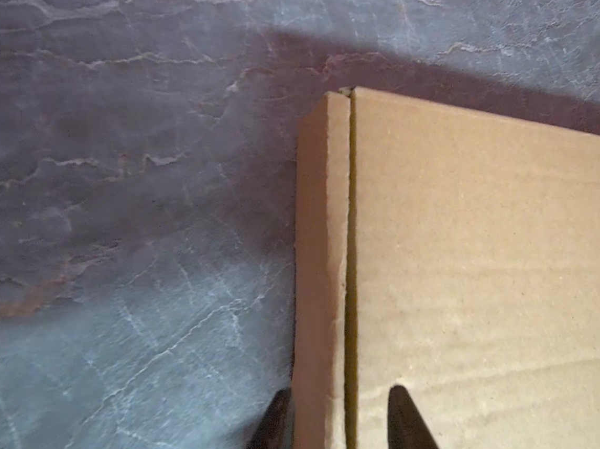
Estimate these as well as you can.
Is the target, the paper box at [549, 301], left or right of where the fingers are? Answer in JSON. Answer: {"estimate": "right"}
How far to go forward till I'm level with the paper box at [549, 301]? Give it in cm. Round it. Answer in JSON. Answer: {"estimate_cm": 6}
